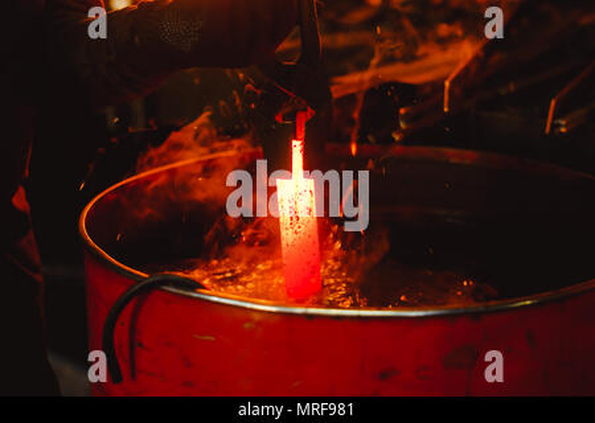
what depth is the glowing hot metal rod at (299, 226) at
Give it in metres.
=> 0.861 m or so.
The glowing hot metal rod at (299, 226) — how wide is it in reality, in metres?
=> About 0.037 m across.
